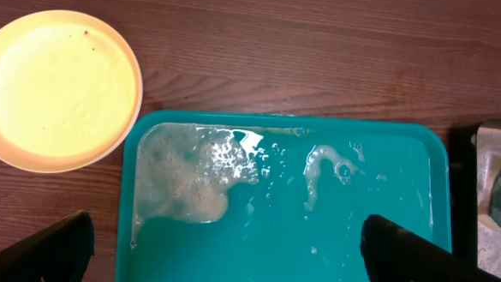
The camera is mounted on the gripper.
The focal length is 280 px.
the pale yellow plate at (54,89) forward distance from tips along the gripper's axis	9.6 in
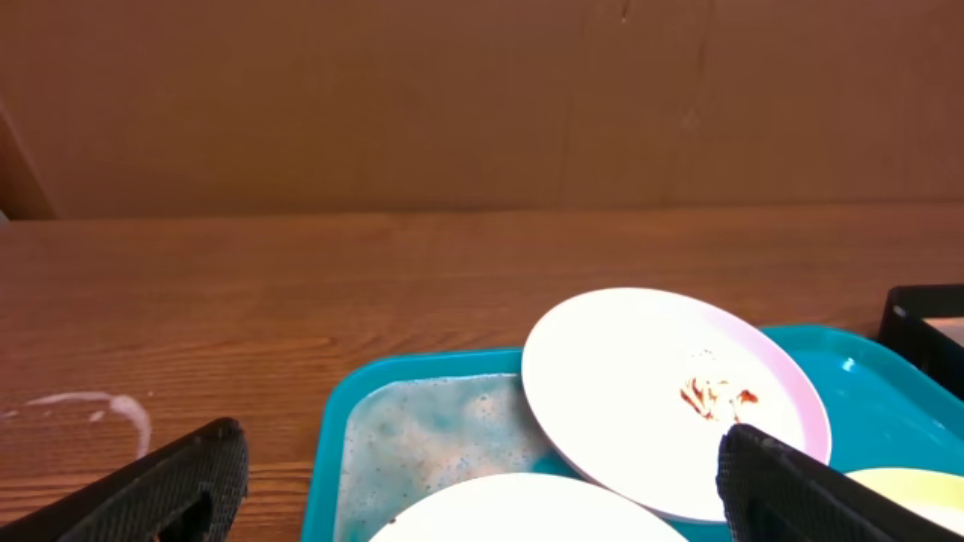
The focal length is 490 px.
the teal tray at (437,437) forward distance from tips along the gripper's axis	6.1 in
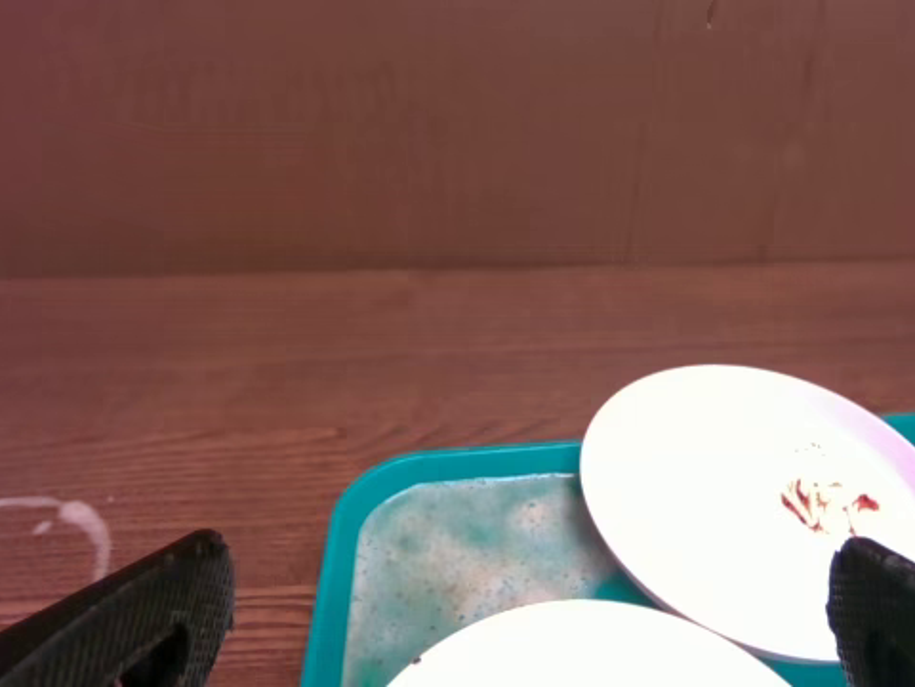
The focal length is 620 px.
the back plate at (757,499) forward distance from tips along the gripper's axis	7.6 in
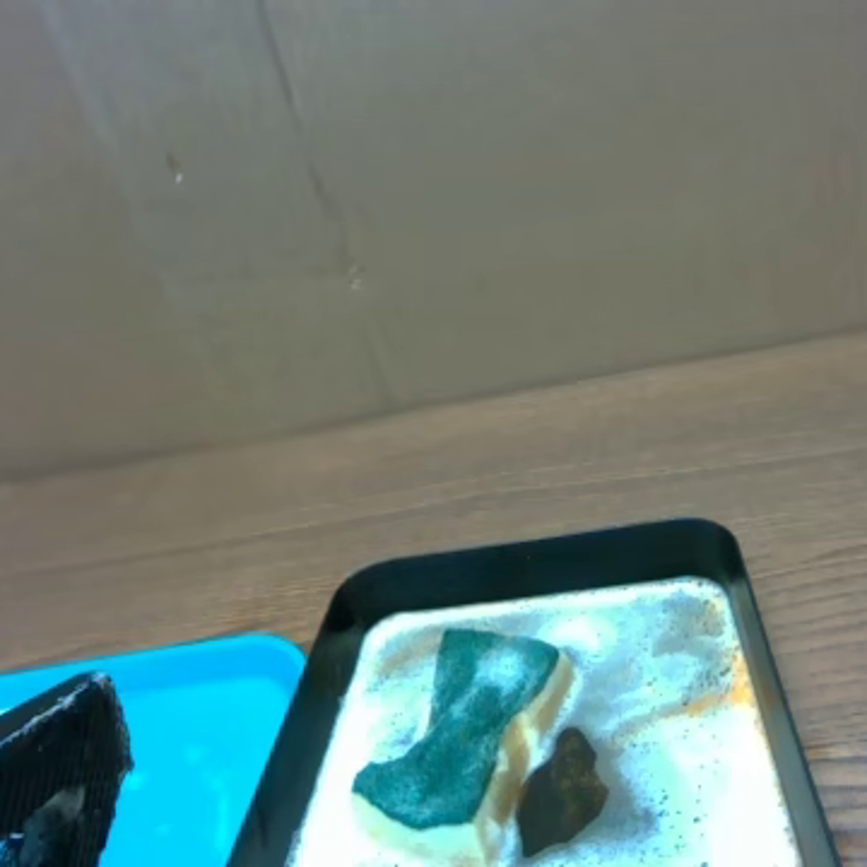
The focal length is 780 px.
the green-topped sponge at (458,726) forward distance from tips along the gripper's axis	5.7 in
